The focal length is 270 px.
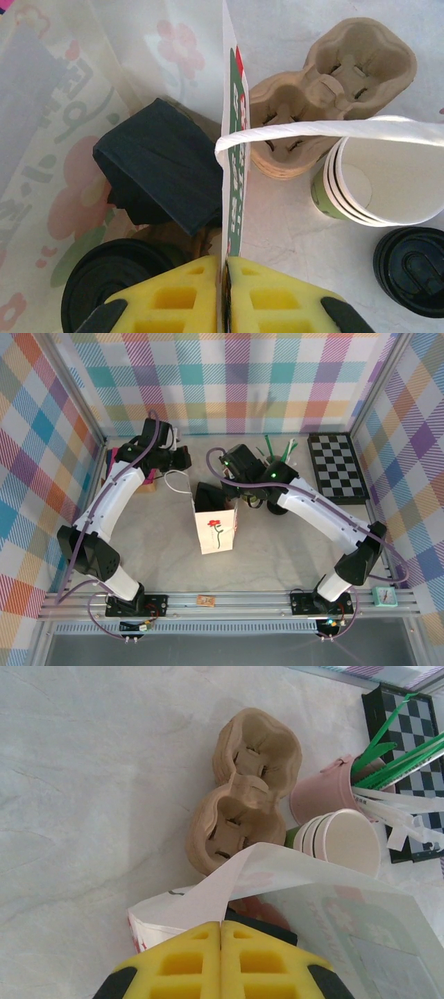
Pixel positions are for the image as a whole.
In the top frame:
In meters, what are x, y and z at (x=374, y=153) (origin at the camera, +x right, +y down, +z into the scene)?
(0.152, -0.014, 0.264)

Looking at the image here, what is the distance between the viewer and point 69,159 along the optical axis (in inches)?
8.23

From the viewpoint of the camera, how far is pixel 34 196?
0.624 feet

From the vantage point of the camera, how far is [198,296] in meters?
0.064

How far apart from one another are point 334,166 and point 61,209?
224 millimetres

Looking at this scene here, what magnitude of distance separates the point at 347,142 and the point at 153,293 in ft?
0.776

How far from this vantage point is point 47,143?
0.189 meters

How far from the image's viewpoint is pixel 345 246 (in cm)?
33.5

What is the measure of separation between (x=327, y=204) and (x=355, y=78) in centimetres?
14.8

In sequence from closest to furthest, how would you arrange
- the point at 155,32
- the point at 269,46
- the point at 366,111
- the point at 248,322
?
1. the point at 248,322
2. the point at 155,32
3. the point at 366,111
4. the point at 269,46

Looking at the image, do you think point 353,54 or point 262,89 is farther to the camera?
point 353,54

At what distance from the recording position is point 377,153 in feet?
0.858

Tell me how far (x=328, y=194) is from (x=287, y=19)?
0.309 meters

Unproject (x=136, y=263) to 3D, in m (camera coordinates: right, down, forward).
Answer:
(-0.054, 0.063, 0.180)

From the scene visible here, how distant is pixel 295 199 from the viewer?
352 mm

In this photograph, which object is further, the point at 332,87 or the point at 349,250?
the point at 349,250

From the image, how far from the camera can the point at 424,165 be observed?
22.2cm
